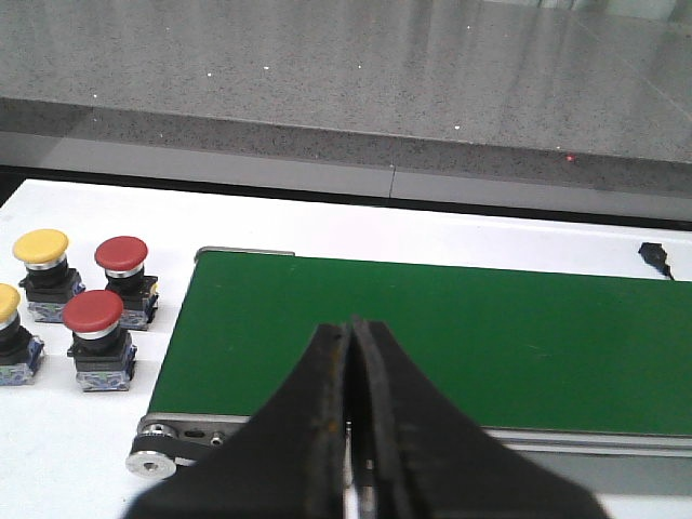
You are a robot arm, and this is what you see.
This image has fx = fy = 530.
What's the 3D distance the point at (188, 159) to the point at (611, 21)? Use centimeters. 90.2 centimeters
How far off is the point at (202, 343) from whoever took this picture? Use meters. 0.355 meters
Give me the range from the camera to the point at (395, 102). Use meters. 0.633 meters
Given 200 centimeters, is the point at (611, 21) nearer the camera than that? Yep
